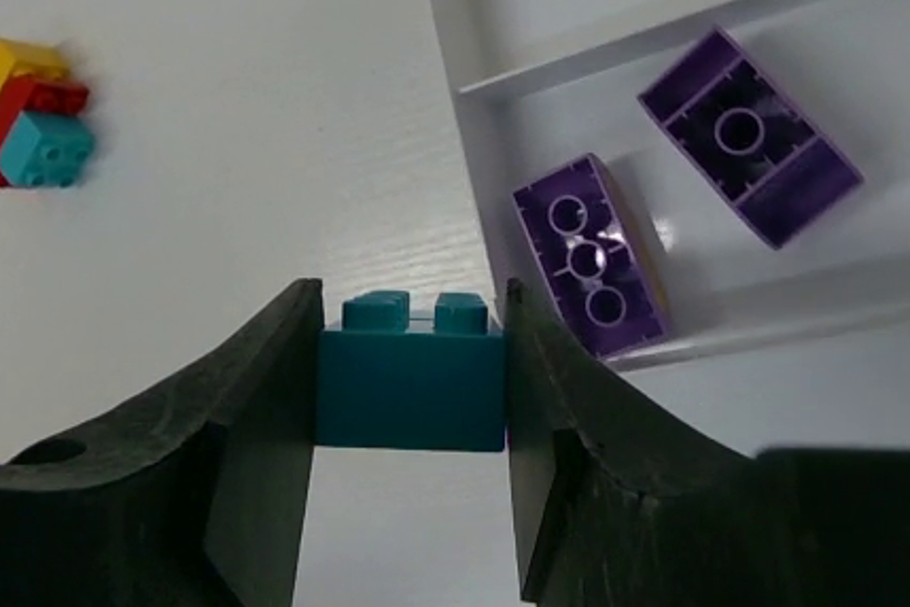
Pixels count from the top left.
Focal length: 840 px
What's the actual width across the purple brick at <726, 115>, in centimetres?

3.0

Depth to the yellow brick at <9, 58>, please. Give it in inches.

15.5

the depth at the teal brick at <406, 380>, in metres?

0.136

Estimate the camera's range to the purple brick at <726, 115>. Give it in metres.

0.233

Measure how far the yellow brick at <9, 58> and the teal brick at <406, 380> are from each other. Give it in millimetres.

339

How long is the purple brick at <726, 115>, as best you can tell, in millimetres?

60

